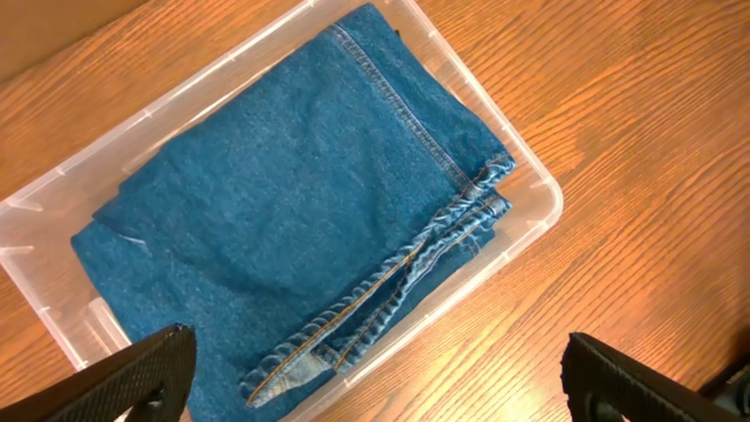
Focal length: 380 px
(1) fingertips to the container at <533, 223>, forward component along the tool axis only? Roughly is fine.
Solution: Roughly 0.21 meters.
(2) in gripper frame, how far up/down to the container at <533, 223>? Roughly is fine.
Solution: Down 0.08 meters.
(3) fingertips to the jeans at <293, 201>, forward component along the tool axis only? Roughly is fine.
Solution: Roughly 0.22 meters.
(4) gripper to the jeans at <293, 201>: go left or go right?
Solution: Left.
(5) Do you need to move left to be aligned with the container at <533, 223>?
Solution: No.
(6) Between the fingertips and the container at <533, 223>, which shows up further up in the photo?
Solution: The container at <533, 223>.
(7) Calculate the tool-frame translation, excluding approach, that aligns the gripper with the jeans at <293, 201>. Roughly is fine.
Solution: Left 0.07 meters, down 0.06 meters.
